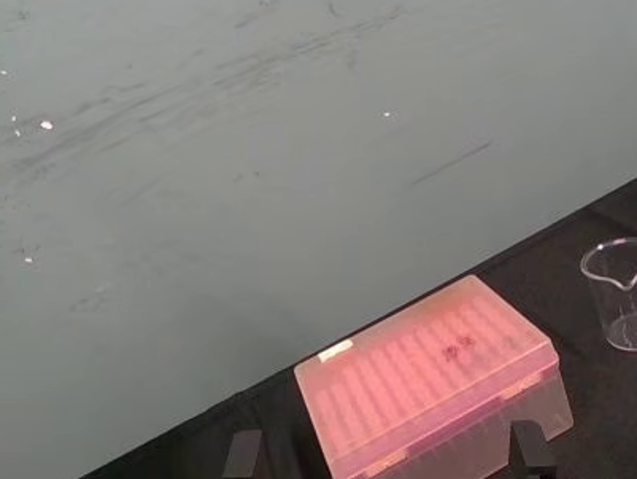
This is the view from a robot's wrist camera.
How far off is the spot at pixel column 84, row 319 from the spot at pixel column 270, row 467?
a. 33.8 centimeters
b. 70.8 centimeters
a.
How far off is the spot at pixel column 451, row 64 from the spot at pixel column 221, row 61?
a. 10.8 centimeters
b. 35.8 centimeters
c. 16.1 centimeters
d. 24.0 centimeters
d.
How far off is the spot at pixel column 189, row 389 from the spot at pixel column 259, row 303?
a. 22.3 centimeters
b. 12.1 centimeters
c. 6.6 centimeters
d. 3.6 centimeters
b.
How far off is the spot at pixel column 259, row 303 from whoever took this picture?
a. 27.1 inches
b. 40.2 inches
a.
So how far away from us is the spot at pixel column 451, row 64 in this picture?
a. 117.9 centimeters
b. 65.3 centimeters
b.
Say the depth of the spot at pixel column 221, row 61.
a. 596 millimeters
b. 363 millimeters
a.
